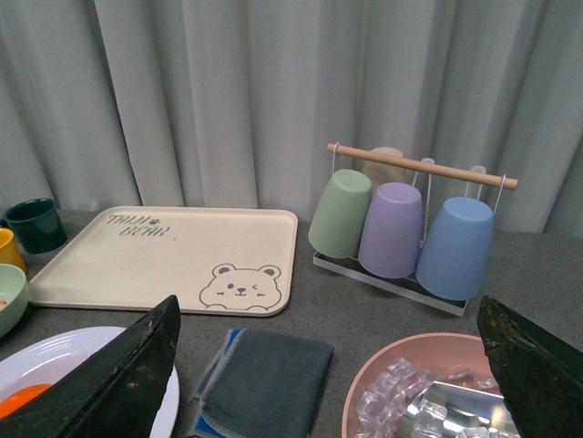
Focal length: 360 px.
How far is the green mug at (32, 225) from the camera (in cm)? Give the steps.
Actual size ≈ 9.5 cm
Edge pixels: (25, 201), (41, 252)
Apparent size = sqrt((41 - 25)^2 + (252 - 201)^2) = 53 px
Distance from the camera = focal length * actual size / apparent size = 360 * 9.5 / 53 = 64.5 cm
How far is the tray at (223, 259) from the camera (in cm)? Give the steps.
Actual size ≈ 39.0 cm
Edge pixels: (59, 253), (293, 264)
Apparent size = sqrt((293 - 59)^2 + (264 - 253)^2) = 234 px
Distance from the camera = focal length * actual size / apparent size = 360 * 39.0 / 234 = 60.0 cm
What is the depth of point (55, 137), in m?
0.662
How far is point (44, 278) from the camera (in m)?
0.554
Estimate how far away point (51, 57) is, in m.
0.562
